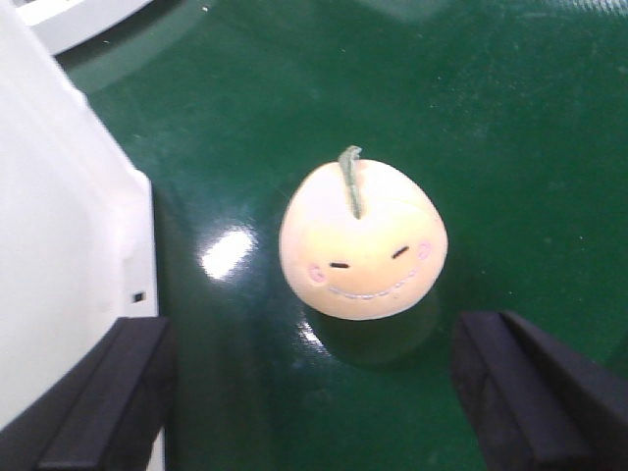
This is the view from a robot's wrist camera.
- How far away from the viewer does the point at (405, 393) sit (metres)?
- 0.228 metres.
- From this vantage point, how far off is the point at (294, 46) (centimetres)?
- 38.5 centimetres.
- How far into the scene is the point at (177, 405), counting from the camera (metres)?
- 0.251 metres.
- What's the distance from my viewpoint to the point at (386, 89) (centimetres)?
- 33.9 centimetres.
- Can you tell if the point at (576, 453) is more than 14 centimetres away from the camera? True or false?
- False.
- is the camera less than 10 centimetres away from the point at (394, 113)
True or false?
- False.
